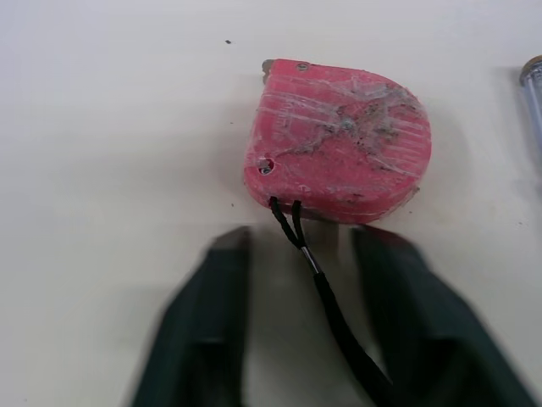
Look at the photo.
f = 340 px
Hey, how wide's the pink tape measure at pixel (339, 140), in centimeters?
5 centimeters
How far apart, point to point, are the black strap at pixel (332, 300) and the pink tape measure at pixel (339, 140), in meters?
0.05 meters
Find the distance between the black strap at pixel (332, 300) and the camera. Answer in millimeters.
93 millimeters
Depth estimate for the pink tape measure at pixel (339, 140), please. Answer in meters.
0.10 meters
